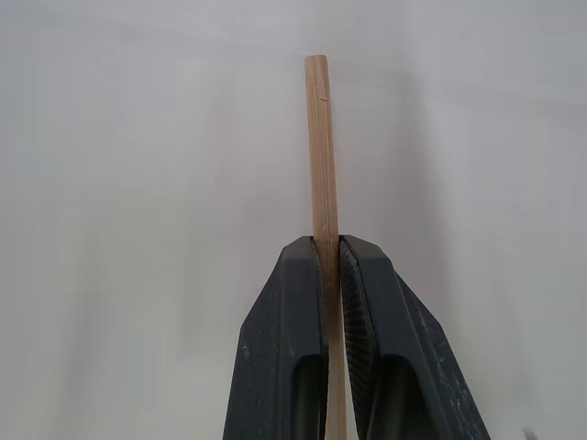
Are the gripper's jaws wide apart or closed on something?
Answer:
The jaws are closed on a thin wooden stick.
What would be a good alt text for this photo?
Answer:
A dark gripper holds a thin wooden stick over a plain pale surface.
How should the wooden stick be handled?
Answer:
Grip gently and avoid bending it.
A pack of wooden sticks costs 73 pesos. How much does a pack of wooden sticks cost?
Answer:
A pack of wooden sticks costs 73 pesos.
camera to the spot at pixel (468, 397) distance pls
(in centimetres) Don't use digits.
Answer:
six centimetres
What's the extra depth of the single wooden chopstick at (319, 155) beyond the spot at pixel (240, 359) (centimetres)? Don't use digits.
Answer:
four centimetres
